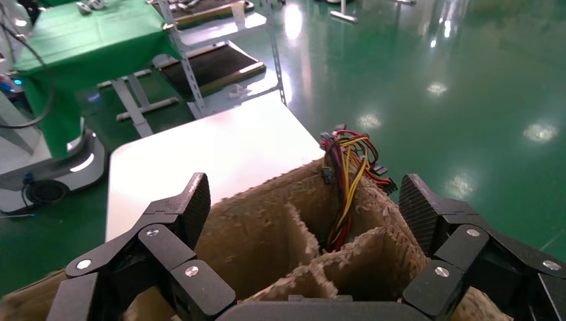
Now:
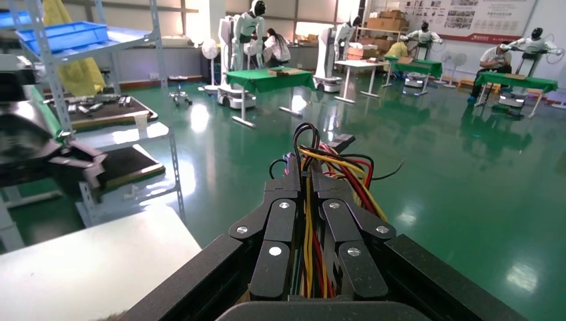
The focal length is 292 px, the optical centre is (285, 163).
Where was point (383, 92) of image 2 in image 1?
out of view
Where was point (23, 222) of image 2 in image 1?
[153, 123]
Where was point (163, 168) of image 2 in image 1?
[263, 66]
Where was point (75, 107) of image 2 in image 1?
[175, 5]
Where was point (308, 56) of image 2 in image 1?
out of view
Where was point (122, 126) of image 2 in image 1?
[220, 20]
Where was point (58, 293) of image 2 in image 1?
[184, 173]
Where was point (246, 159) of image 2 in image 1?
[348, 58]
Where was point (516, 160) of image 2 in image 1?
out of view
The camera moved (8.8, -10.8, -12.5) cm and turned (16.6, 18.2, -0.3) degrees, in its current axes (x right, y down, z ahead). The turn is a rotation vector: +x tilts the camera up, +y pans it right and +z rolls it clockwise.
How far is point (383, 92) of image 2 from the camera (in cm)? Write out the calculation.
In image 1: out of view, so can't triangulate
Depth by eye ≈ 661.6 cm
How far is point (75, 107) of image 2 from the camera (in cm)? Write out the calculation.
In image 1: (175, 5)
Lens distortion: small
Without the rotation = (175, 5) rotated by (-16.6, -18.2, 0.3) degrees = (72, 83)
Disparity in y = 83 − 107 = -24 px
Pixels from centre = 83 − 163 = -80 px
Depth = (focal length × move down − pixels from centre × move ahead) / disparity = (292 × (-10.8) − (-80) × (-12.5)) / (-24) = (-3153.6 − 1000) / (-24) = -4153.6 / (-24) = 173.1 cm
